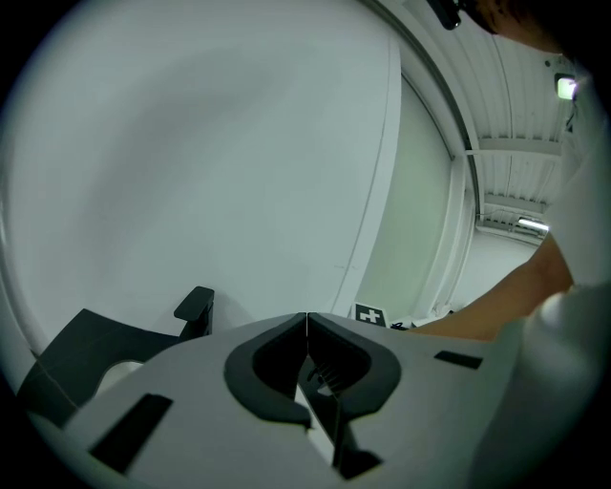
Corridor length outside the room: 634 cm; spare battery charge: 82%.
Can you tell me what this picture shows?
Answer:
A wide fisheye view from a gripper with black jaws shows a large white surface, a person's bare arm on the right and a white ribbed ceiling.
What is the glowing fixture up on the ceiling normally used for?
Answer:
It is normally used to light up the room.
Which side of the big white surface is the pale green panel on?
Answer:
On its right side
depth of the spot at pixel (x=282, y=298)
I need it in mm. Number only.
Answer:
360
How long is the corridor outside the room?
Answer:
The corridor outside the room is 634 cm long.
